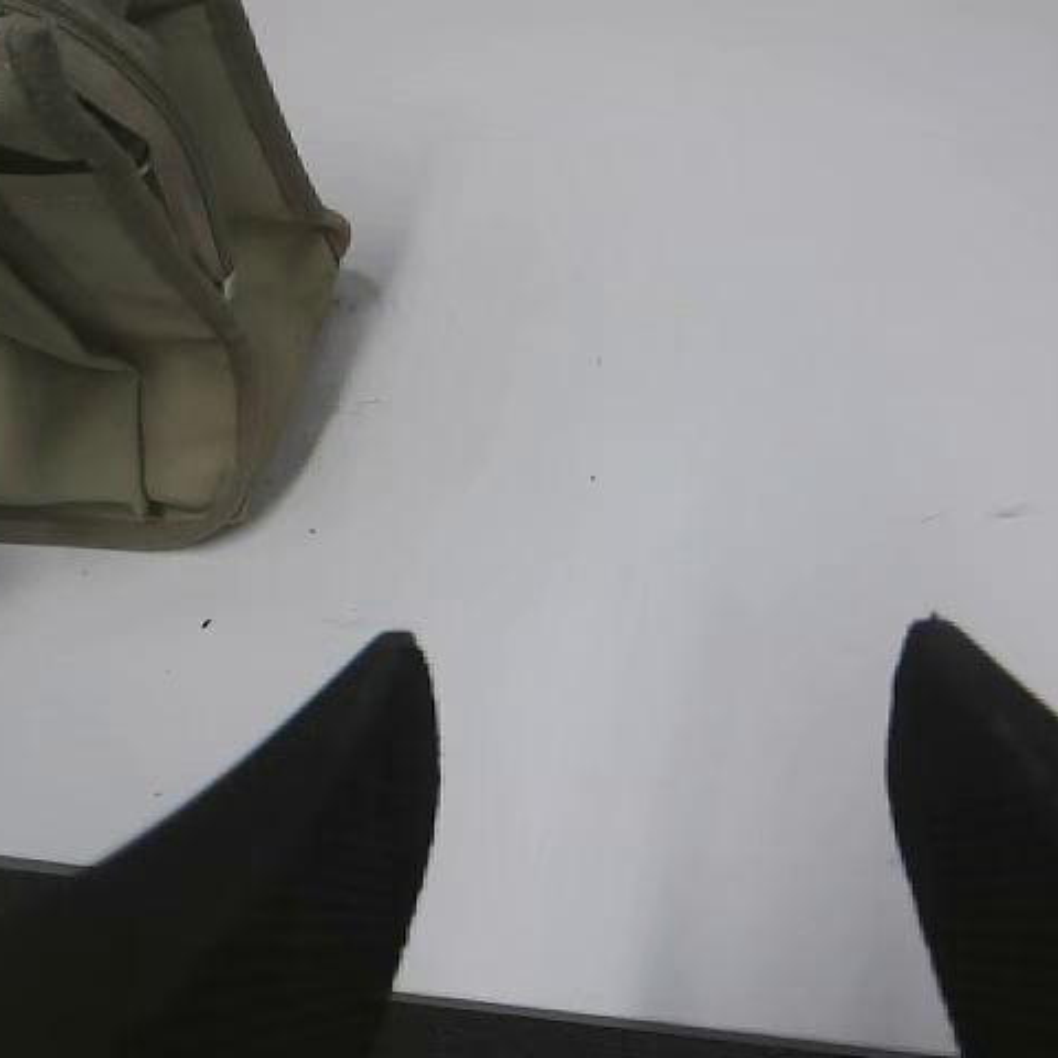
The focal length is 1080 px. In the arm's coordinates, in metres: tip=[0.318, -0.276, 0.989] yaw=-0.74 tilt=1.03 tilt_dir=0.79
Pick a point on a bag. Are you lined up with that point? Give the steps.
Bag: at (124, 309)
Spot straight below the gripper: (606, 1025)
Error right in the picture ~ -0.149 m
Error up in the picture ~ 0.184 m
Picture right, in the arm's axes = (cos(yaw), sin(yaw)) = (cos(-0.74), sin(-0.74)) = (0.738, -0.674)
Picture up, in the arm's axes = (-sin(yaw), cos(yaw)) = (0.674, 0.738)
Move = error right * picture right + error up * picture up = -0.149 * (0.738, -0.674) + 0.184 * (0.674, 0.738) = (0.014, 0.236) m
New position = tip + move = (0.318, -0.276) + (0.014, 0.236) = (0.332, -0.040) m
Length of the move = sqrt(0.014**2 + 0.236**2) = 0.236 m
Lined up (within 0.02 m)? 0.236 >= 0.02, so no
